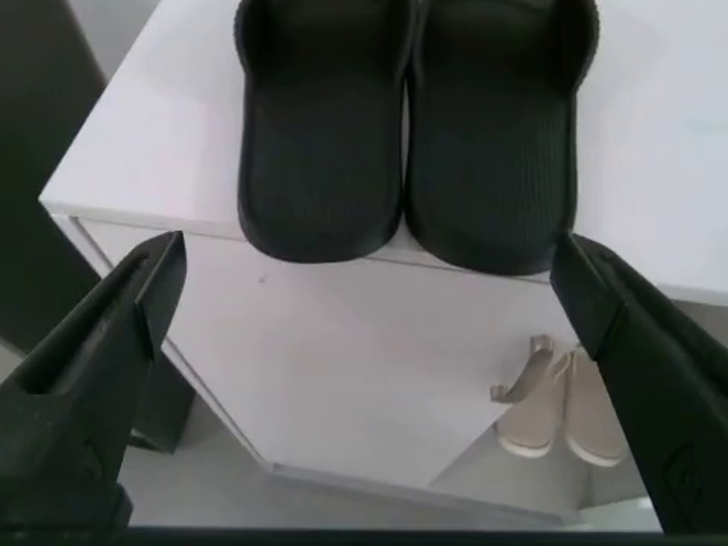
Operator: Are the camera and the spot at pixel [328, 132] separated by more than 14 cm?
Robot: yes
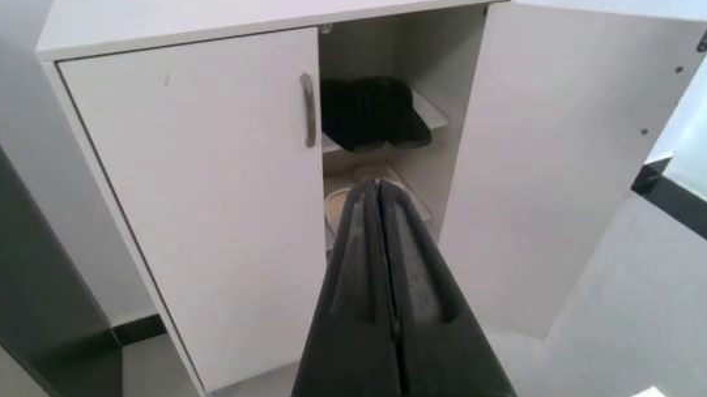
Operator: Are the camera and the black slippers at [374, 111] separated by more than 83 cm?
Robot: no
